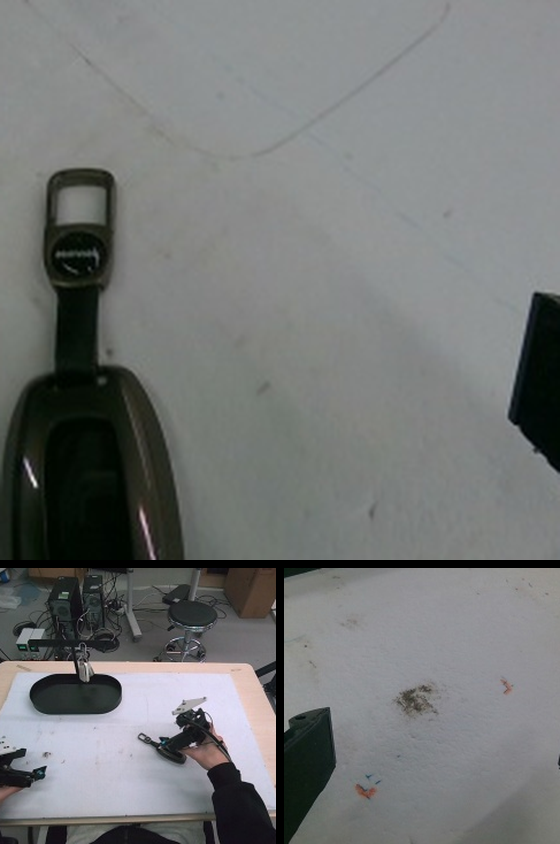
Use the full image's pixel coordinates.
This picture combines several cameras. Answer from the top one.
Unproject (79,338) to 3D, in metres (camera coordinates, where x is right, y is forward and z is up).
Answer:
(-0.052, 0.141, -0.015)

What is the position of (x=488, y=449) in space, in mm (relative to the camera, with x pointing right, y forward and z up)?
(56, 166, -47)

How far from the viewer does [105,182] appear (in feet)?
0.555

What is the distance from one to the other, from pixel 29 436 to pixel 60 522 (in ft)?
0.067

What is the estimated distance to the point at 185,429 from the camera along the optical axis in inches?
5.87

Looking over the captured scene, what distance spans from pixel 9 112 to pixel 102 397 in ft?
0.361

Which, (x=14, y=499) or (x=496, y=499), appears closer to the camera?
(x=14, y=499)

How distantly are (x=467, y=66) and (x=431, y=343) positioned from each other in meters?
0.117

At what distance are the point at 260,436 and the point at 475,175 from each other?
0.119m

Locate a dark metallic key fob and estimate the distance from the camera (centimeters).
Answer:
[92, 480], 12.5 centimeters

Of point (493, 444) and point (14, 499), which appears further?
point (493, 444)

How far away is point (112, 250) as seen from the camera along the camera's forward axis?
0.545 feet

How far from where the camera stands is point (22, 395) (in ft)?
0.427

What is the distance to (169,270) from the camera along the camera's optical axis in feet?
0.550

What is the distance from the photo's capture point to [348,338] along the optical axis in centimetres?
17.1

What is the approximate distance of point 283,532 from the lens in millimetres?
144

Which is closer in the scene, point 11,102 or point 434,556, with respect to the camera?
point 434,556

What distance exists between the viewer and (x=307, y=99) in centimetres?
20.7
